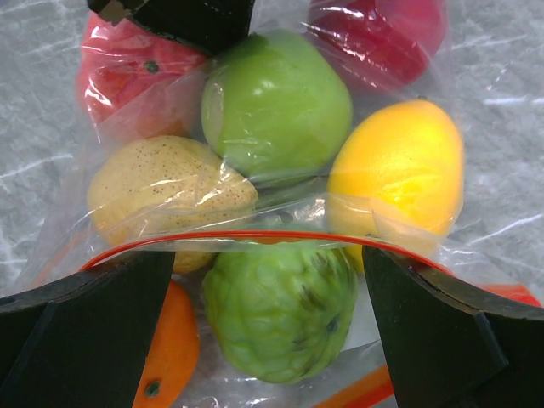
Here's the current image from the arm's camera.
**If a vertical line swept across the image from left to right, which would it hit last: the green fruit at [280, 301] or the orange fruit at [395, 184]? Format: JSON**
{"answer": "the orange fruit"}

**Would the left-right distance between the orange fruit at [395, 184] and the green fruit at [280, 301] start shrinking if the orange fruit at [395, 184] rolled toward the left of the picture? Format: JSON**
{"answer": "yes"}

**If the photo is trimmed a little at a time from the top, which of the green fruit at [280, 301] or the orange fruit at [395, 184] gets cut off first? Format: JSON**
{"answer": "the orange fruit"}

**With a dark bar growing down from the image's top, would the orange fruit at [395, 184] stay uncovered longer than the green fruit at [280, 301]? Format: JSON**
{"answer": "no"}

